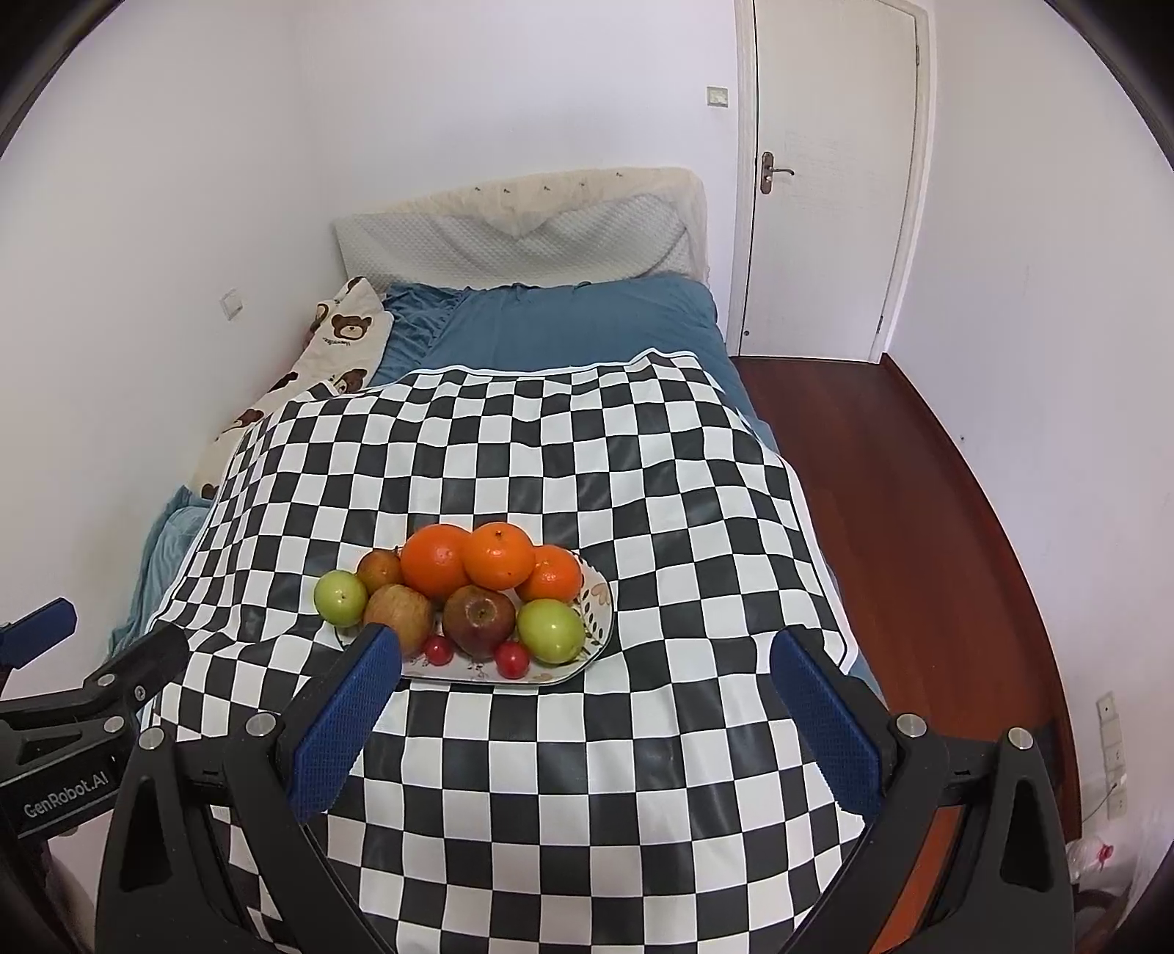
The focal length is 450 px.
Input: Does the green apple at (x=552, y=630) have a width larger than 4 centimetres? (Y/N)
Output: Y
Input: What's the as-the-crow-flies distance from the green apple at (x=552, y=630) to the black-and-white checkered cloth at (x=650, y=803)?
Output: 16.2 centimetres
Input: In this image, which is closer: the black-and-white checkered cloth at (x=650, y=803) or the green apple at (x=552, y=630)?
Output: the black-and-white checkered cloth
